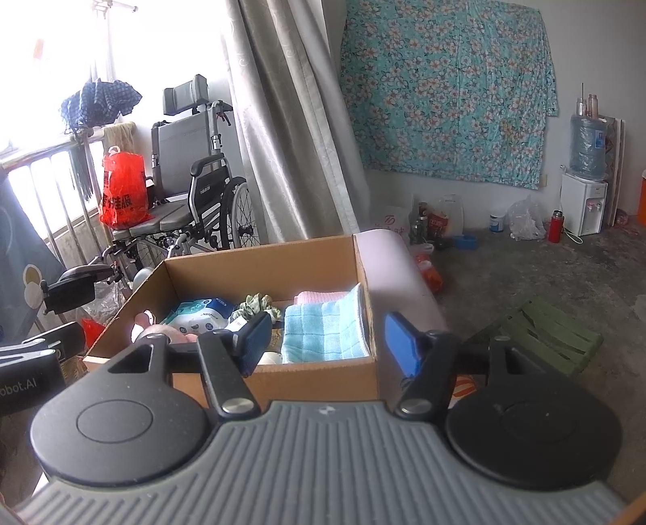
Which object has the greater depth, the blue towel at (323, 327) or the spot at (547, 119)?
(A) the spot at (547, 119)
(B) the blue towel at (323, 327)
A
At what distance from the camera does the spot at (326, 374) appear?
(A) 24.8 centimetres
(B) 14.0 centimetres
A
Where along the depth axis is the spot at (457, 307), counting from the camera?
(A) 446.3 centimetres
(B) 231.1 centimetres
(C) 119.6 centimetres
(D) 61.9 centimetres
C
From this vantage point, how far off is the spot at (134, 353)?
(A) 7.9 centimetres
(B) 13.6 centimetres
A
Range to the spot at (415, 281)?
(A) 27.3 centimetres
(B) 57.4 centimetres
B
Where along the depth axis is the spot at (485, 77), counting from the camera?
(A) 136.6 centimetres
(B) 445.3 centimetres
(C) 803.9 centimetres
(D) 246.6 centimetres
A
